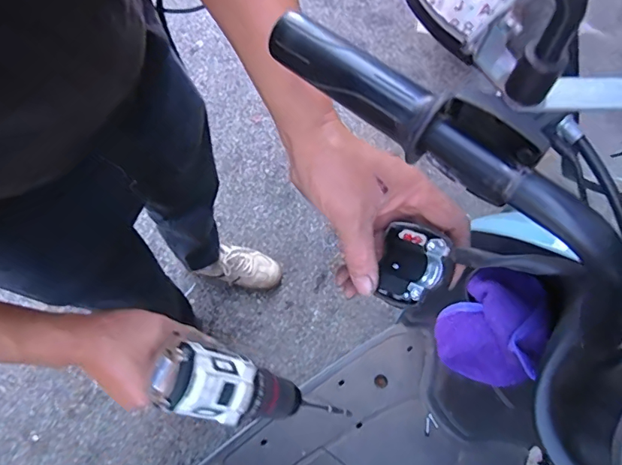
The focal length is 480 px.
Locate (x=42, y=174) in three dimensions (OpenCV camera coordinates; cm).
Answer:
(-22.6, -4.9, 40.1)

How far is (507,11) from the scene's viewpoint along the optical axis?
0.226 meters

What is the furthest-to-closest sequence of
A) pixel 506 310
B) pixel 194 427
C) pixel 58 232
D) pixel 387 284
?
pixel 194 427, pixel 58 232, pixel 506 310, pixel 387 284

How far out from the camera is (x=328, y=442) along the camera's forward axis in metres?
0.851

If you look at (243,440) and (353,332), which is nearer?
(243,440)

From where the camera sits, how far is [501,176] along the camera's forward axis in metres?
0.248

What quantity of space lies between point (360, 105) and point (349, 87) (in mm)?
12

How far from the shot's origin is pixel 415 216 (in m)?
0.349

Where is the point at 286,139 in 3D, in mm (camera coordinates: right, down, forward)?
(-18, -68, 349)

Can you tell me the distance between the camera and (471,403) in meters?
0.865

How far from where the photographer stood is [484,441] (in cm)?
84.7

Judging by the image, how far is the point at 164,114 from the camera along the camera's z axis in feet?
1.809

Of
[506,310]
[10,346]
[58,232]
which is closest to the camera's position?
[10,346]

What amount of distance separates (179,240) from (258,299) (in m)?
0.319

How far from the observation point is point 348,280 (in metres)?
0.360

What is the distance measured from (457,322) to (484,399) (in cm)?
42.9

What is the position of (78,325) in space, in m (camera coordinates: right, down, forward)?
(-0.204, 0.082, 0.419)

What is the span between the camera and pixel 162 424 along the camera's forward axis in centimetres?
116.7

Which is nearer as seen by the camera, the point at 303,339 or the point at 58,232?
the point at 58,232

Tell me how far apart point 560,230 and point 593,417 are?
0.163m

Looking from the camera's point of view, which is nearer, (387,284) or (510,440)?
(387,284)

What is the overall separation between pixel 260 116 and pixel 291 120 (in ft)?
3.841

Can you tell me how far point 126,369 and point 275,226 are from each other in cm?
93.4
